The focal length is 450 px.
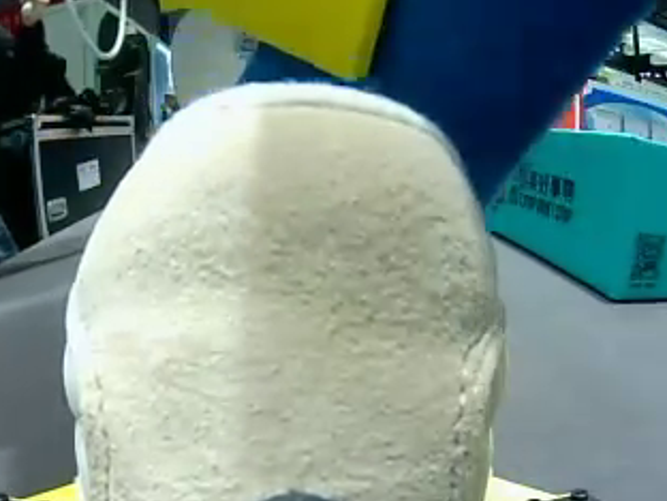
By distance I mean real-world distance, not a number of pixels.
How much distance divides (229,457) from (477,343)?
1.37 inches

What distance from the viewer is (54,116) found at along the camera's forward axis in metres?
1.83

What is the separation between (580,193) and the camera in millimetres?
386

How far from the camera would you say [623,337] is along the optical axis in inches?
10.62

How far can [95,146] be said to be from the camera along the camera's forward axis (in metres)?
2.23

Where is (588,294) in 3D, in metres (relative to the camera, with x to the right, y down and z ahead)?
(0.226, 0.031, 0.354)

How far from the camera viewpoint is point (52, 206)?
188.5 centimetres

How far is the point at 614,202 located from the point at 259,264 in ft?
1.25

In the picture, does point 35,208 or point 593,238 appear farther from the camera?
point 35,208

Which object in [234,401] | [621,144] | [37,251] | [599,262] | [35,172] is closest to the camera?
[234,401]

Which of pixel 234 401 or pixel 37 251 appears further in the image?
pixel 37 251

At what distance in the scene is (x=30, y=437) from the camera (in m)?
0.15

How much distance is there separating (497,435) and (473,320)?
0.14m

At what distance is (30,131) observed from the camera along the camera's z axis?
1690 mm

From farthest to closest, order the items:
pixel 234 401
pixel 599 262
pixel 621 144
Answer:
pixel 599 262
pixel 621 144
pixel 234 401

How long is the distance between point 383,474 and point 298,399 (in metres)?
0.01

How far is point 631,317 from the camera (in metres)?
0.30

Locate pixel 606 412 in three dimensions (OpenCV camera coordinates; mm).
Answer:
(138, 74, 185)

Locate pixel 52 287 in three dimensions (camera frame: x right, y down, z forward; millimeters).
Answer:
(-248, 27, 347)

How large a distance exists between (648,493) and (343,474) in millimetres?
161

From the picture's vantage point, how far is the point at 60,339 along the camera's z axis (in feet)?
0.82

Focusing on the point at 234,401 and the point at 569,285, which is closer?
the point at 234,401

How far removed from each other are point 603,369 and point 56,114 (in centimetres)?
232.4
